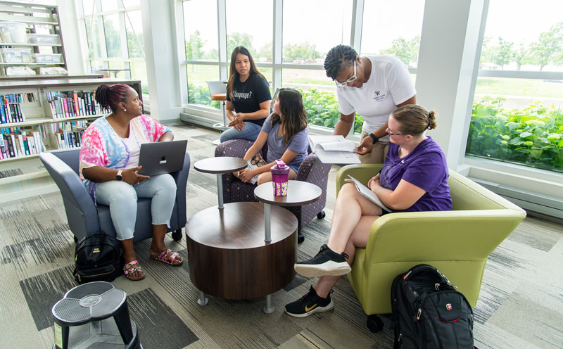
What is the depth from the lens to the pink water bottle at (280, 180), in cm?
168.3
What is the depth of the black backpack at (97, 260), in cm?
206.8
